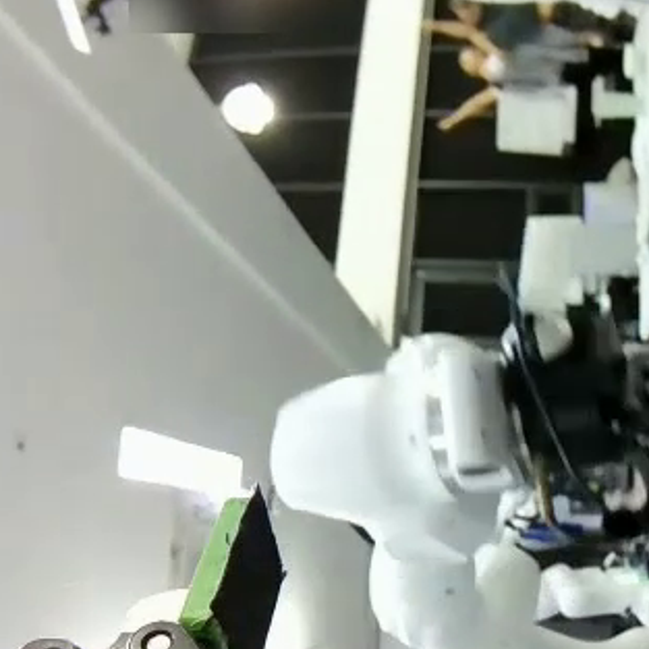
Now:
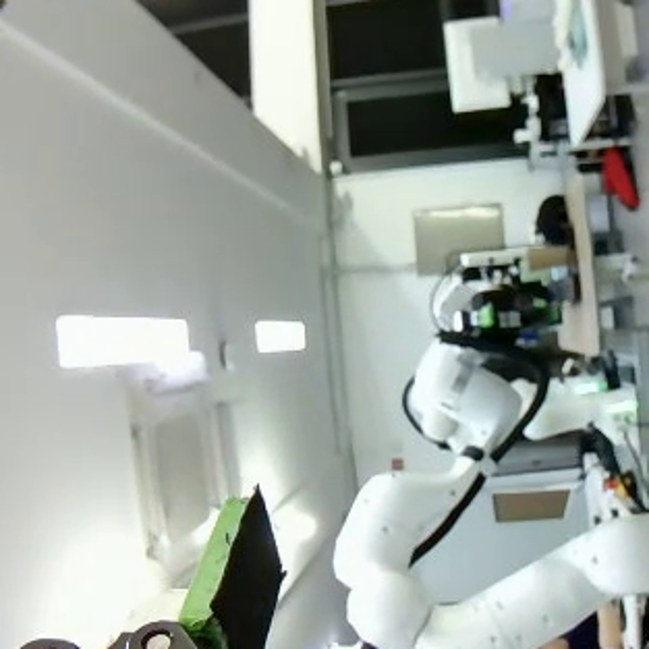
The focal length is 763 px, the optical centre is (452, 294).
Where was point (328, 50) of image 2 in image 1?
[414, 229]
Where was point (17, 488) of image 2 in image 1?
[52, 574]
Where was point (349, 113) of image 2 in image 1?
[426, 292]
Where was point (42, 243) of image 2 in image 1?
[121, 352]
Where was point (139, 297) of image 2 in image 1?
[202, 427]
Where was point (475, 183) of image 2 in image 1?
hidden
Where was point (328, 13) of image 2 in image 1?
[419, 194]
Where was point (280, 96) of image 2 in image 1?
[363, 265]
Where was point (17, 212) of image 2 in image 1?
[103, 317]
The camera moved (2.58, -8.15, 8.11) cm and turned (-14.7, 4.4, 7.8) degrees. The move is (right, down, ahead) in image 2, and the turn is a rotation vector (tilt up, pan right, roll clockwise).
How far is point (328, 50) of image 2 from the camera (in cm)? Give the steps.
In image 1: (414, 229)
Lens distortion: too large to triangulate
Depth by eye ≈ 574.6 cm
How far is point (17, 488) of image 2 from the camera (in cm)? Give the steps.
In image 1: (52, 574)
Lens distortion: too large to triangulate
Depth by eye ≈ 191.6 cm
